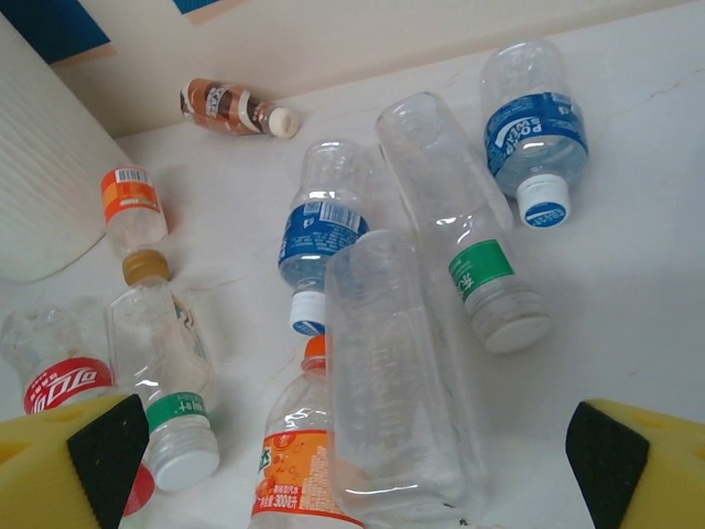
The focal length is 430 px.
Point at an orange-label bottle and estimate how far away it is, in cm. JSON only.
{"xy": [126, 186], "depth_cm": 45.5}
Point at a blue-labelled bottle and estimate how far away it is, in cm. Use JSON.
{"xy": [534, 131], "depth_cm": 27.8}
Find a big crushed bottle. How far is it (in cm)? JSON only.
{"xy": [442, 179], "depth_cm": 29.1}
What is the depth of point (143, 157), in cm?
61.6
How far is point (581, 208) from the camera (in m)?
0.303
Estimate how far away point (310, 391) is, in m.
0.251
